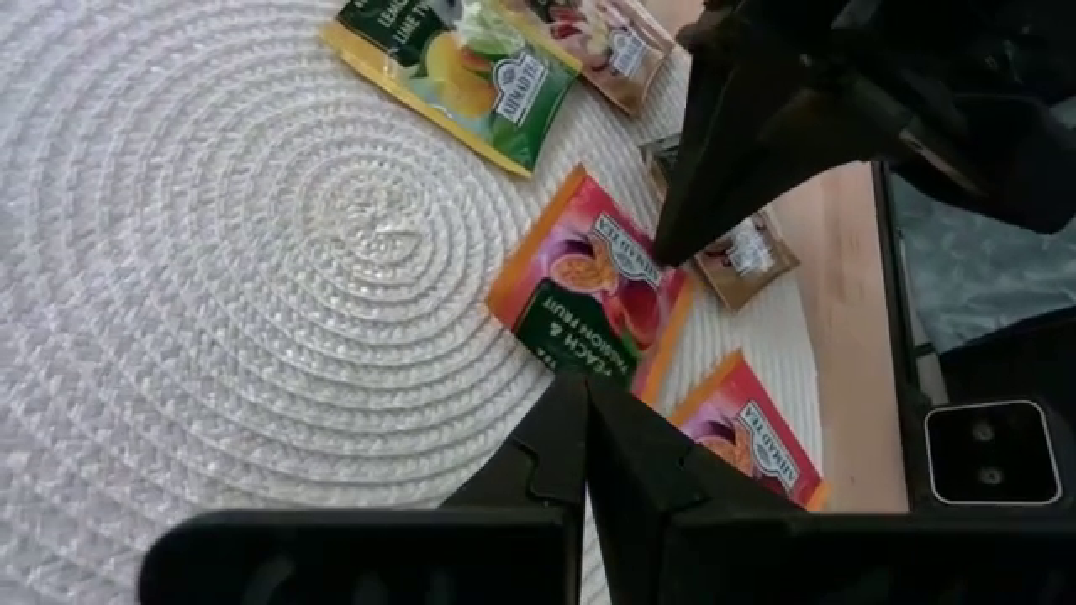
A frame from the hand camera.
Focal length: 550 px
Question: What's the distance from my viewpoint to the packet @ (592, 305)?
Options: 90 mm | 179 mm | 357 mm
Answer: 179 mm

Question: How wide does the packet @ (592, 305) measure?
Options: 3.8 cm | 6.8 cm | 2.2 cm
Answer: 6.8 cm

